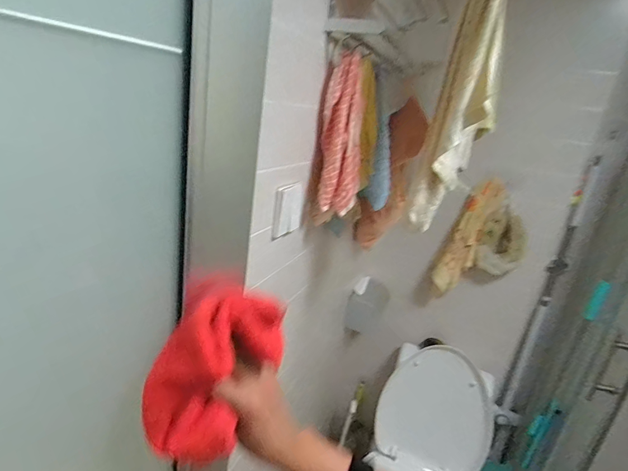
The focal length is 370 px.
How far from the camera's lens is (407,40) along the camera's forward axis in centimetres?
112.3

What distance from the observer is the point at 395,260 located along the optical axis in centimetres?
147.0

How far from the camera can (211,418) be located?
35.4 centimetres

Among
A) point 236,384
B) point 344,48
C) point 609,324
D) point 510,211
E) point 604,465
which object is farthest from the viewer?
point 604,465

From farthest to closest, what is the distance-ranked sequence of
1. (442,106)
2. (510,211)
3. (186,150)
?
(510,211), (442,106), (186,150)

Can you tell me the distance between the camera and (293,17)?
606 millimetres

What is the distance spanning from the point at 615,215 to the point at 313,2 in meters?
1.203

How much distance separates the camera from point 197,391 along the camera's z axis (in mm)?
333

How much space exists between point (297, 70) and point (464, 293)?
108.2 cm

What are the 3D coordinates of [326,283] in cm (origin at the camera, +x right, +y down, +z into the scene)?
(4.6, 18.7, 145.3)

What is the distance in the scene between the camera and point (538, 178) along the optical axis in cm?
120.2

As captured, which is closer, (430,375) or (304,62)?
(304,62)

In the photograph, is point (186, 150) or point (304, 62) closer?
point (186, 150)

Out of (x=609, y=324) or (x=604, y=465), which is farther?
(x=604, y=465)

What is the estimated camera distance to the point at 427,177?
655 millimetres

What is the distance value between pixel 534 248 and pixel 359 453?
1.157 metres

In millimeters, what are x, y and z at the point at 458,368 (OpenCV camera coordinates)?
(481, 445, 1262)

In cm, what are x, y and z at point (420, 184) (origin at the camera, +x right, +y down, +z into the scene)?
(18.8, -9.0, 66.6)

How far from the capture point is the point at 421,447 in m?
1.287

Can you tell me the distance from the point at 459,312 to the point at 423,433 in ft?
1.506

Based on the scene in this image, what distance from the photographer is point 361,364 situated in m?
1.570

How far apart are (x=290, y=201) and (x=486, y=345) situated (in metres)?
1.220

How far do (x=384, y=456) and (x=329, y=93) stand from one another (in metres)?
1.241
